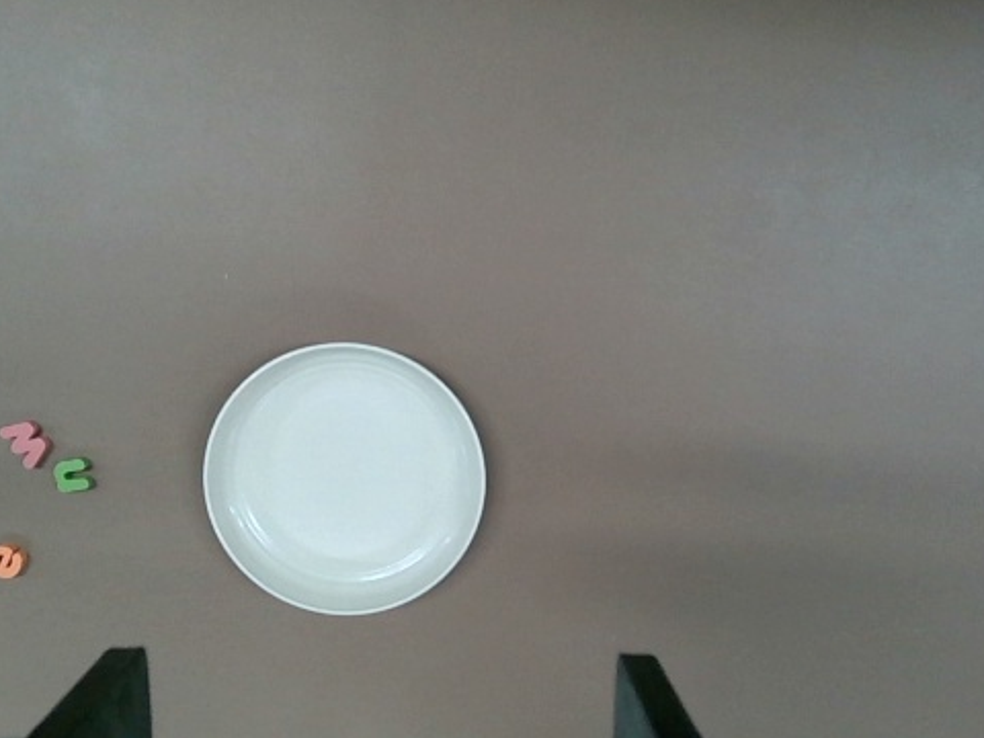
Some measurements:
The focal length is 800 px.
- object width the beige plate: 20.1 cm.
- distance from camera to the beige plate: 57.9 cm.
